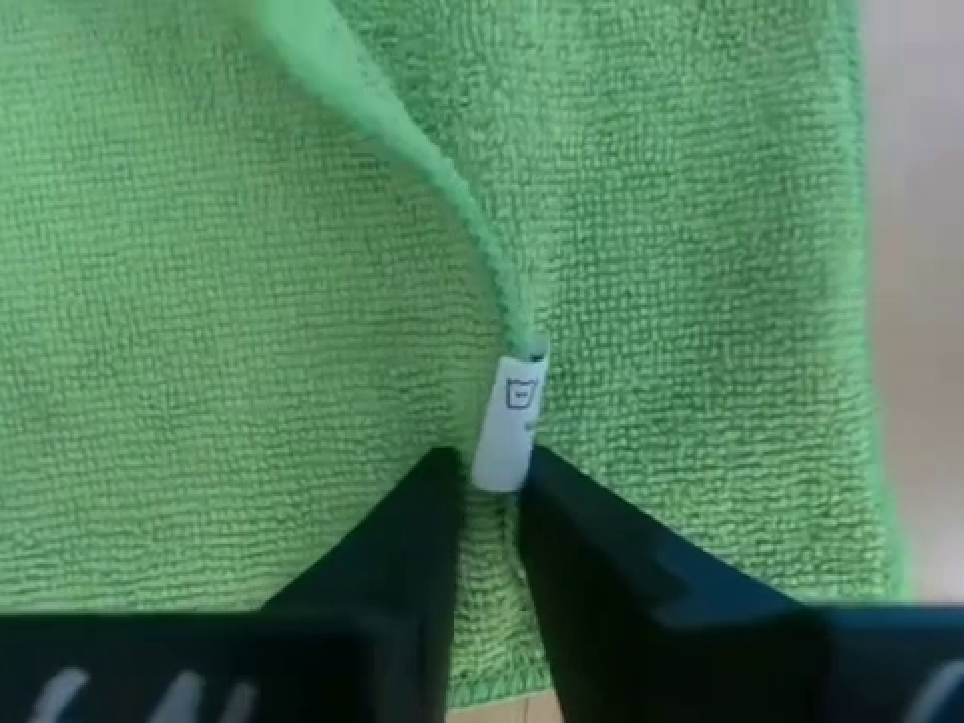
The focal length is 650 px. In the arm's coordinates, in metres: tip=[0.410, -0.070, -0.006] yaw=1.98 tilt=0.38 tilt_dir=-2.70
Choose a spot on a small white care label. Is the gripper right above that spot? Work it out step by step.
Small white care label: pixel (517, 418)
Going straight down, the gripper lands at: (487, 474)
Offset right in the image ≈ 0.003 m
Offset up in the image ≈ 0.010 m
Image right, in the arm's axes = (cos(yaw), sin(yaw)) = (cos(1.98), sin(1.98)) = (-0.398, 0.917)
Image up, in the arm's axes = (-sin(yaw), cos(yaw)) = (-0.917, -0.398)
Move = offset right × image right + offset up × image up = 0.003 × (-0.398, 0.917) + 0.010 × (-0.917, -0.398) = (-0.010, -0.001) m
New position = tip + move = (0.410, -0.070) + (-0.010, -0.001) = (0.400, -0.071) m
Length of the move = √((-0.010)² + (-0.001)²) = 0.010 m
Lined up (within 0.02 m)? 0.010 < 0.02, so yes
